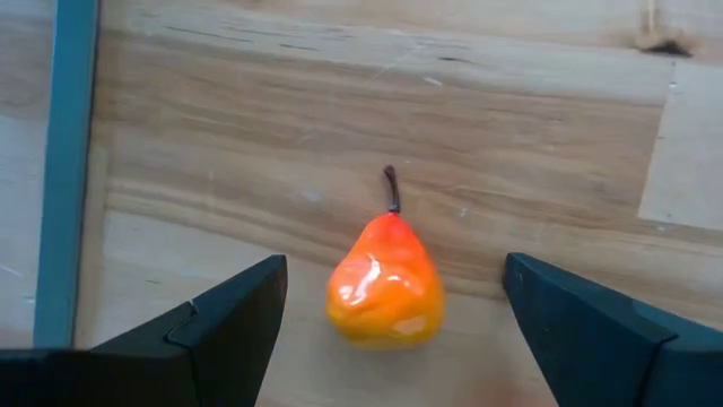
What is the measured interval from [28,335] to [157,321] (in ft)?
0.396

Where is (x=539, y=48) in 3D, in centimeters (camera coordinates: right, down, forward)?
(4.9, -4.5, 10.5)

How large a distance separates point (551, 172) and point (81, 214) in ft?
0.523

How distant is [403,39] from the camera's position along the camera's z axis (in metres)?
0.110

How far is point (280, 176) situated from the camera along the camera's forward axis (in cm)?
11.9

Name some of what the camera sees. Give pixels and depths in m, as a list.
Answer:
- glossy orange pear (384,282): 0.096 m

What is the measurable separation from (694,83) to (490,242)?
2.77 inches

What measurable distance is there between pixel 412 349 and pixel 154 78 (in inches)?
4.90

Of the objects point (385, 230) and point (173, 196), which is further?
point (173, 196)

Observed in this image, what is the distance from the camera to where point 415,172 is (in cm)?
11.4

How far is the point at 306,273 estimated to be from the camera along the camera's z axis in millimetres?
121

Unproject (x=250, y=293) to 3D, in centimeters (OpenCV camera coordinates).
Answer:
(-2.6, 1.9, 7.8)

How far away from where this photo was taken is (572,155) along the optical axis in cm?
10.7

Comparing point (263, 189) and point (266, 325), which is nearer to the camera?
point (266, 325)

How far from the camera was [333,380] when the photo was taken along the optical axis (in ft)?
0.405

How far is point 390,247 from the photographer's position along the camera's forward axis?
0.329 feet

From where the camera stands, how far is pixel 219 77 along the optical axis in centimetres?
11.9
